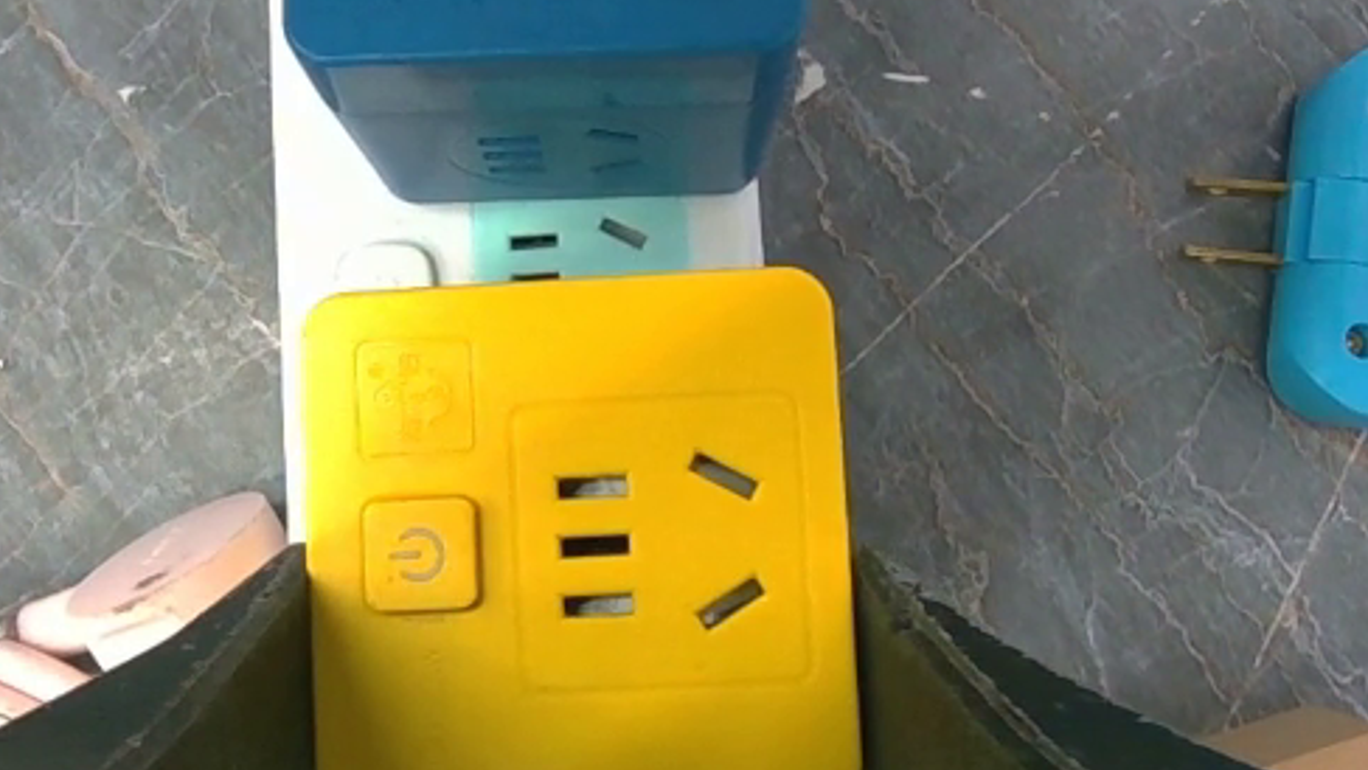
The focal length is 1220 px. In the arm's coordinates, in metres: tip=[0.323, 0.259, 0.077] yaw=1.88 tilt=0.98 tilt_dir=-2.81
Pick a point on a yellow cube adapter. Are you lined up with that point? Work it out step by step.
Yellow cube adapter: pixel (571, 434)
Going straight down, the gripper lands at: (590, 567)
Offset right in the picture ≈ -0.002 m
Offset up in the picture ≈ 0.014 m
Picture right, in the arm's axes = (cos(yaw), sin(yaw)) = (cos(1.88), sin(1.88)) = (-0.304, 0.953)
Picture up, in the arm's axes = (-sin(yaw), cos(yaw)) = (-0.953, -0.304)
Move = offset right * picture right + offset up * picture up = -0.002 * (-0.304, 0.953) + 0.014 * (-0.953, -0.304) = (-0.013, -0.006) m
Target = tip + move = (0.323, 0.259) + (-0.013, -0.006) = (0.310, 0.253) m
Length of the move = sqrt((-0.013)^2 + (-0.006)^2) = 0.014 m
Lined up (within 0.02 m)? 0.014 < 0.02, so yes
